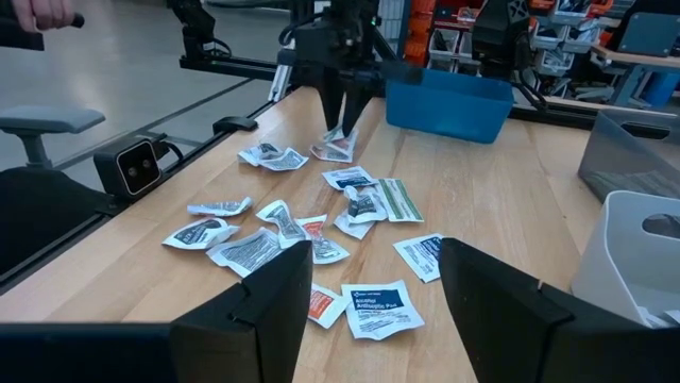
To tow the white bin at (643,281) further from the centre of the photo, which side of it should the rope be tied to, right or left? right
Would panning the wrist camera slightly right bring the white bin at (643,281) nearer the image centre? yes
